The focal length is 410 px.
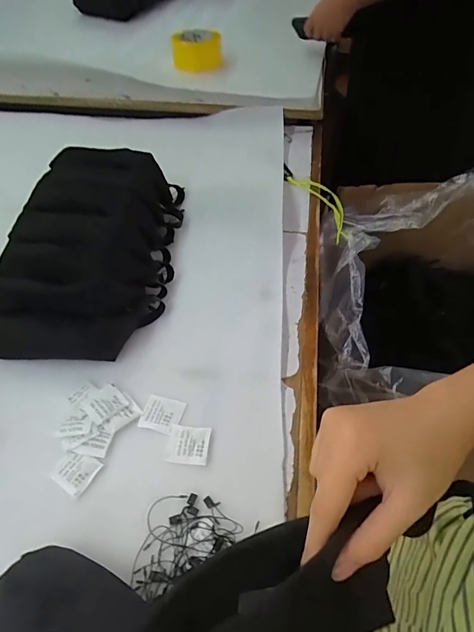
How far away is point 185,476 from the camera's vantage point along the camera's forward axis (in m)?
0.41

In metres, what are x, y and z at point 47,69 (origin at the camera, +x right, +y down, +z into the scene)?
(-0.401, -0.522, 0.863)

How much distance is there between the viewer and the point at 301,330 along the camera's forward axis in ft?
1.74

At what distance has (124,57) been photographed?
1.13m

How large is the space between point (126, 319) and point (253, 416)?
0.639ft

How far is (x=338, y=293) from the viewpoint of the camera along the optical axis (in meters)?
0.80

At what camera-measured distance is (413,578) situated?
0.32 m

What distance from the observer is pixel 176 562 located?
35.9 cm

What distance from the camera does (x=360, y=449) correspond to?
0.742 ft

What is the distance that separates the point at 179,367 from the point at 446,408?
0.997 feet

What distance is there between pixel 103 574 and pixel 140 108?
0.81 meters

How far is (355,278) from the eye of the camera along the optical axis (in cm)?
70.4

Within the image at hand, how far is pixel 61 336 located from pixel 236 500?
26.8 cm

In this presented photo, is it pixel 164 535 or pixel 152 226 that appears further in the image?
pixel 152 226

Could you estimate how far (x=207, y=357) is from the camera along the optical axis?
0.49 m

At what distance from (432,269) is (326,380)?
0.63 m

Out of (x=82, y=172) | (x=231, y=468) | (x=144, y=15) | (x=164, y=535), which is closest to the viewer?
(x=164, y=535)

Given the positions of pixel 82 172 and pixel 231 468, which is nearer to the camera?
pixel 231 468

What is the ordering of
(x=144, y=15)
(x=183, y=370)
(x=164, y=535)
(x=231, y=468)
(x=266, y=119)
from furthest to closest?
(x=144, y=15), (x=266, y=119), (x=183, y=370), (x=231, y=468), (x=164, y=535)

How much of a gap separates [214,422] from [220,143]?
0.61 m

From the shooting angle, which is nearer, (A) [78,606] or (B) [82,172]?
(A) [78,606]

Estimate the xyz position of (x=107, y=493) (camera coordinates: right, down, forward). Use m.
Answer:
(-0.127, 0.175, 0.401)

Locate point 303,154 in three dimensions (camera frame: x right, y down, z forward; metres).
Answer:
(0.128, -0.308, 0.778)
